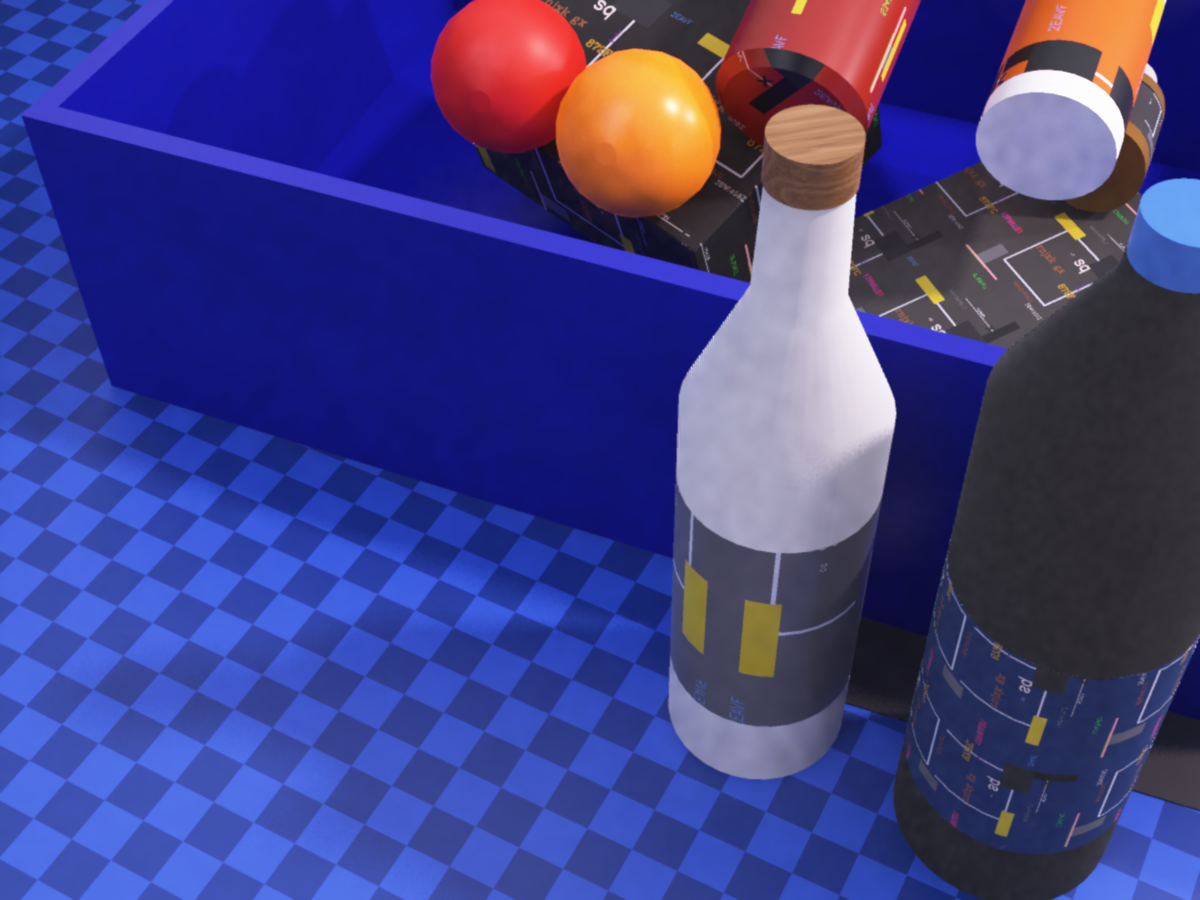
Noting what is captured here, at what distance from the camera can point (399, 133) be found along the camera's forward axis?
0.979 m

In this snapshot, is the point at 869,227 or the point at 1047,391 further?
the point at 869,227

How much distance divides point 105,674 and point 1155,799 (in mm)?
457

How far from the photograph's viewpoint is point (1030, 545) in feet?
1.602

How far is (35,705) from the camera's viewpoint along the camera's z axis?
0.701m

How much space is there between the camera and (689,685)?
64.7cm

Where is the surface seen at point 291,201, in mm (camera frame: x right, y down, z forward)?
(-132, -106, 682)

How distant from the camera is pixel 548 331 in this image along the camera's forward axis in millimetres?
676

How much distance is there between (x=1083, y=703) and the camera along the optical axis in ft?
1.731

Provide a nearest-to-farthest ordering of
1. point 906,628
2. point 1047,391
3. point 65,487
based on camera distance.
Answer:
1. point 1047,391
2. point 906,628
3. point 65,487

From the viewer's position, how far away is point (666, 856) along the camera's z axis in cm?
64.7

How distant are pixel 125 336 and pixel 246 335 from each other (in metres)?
0.080

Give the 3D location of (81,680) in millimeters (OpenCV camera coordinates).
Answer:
(-231, 103, 710)

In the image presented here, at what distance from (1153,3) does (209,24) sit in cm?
46.4

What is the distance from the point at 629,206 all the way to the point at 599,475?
0.416 feet

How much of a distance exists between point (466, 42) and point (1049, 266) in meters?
0.305

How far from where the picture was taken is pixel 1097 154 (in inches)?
28.21

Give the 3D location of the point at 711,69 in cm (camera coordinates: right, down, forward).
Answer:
(5.7, -19.4, 81.3)

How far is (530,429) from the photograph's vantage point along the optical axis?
2.382 ft

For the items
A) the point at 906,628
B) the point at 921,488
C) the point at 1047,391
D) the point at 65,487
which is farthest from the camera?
the point at 65,487

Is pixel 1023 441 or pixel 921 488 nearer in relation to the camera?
pixel 1023 441

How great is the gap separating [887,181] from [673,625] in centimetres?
40.1
